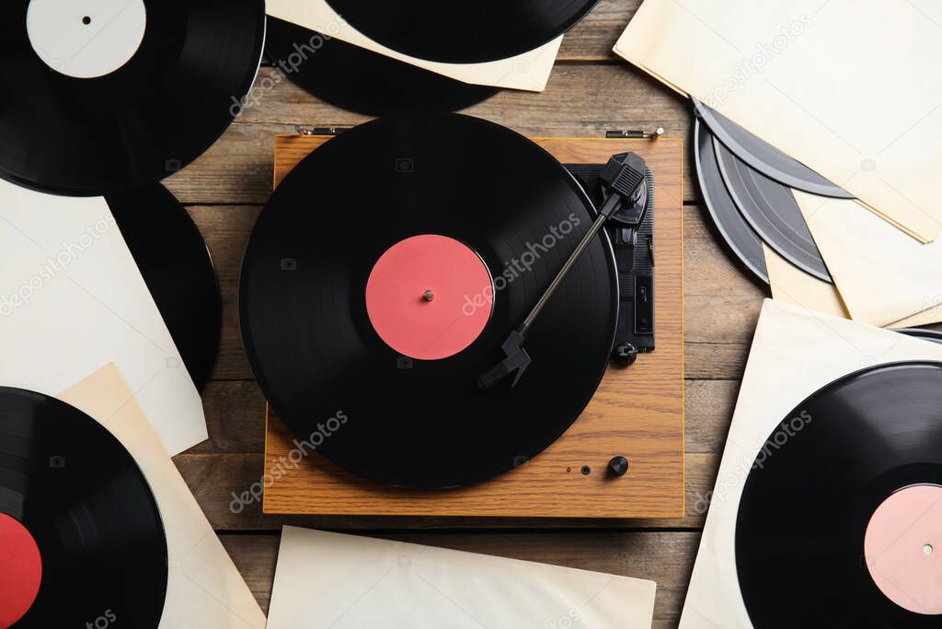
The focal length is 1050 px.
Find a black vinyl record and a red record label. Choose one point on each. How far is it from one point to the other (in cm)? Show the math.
Black vinyl record: pixel (344, 338), depth ≈ 84.0 cm
Red record label: pixel (430, 297), depth ≈ 83.8 cm
Offset across the image ≈ 7.6 cm
Depth offset = 84.0 - 83.8 = 0.2 cm
Straight-line distance = √(offset across the image² + depth offset²) = √(7.6² + 0.2²) = 7.6 cm
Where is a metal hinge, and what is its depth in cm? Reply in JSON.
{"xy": [321, 130], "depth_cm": 90.8}
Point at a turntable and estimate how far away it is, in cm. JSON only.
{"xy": [442, 314], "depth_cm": 84.2}
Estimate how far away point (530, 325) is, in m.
0.832
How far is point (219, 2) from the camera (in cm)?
86.2
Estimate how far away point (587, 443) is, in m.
0.859
